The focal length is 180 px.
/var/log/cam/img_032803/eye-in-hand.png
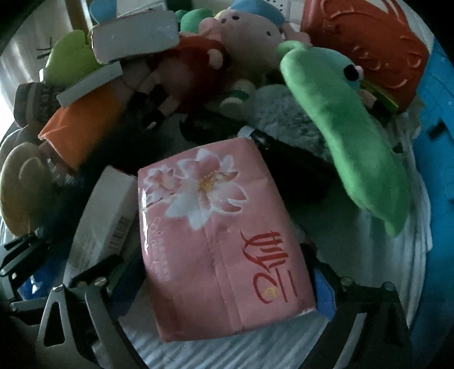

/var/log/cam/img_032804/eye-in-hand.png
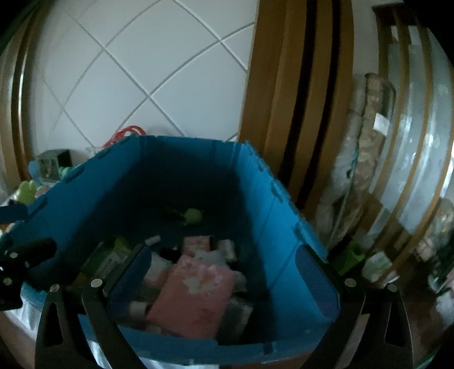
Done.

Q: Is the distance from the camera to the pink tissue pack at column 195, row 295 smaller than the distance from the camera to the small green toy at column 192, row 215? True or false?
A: true
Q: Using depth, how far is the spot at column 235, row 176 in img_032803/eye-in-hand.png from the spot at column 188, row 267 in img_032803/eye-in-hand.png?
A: 5.8 centimetres
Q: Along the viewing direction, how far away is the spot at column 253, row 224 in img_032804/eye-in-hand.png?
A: 36.1 centimetres
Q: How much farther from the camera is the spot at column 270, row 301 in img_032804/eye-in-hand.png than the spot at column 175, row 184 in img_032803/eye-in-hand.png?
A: 11.0 centimetres
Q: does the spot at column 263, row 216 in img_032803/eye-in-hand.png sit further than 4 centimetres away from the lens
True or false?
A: true
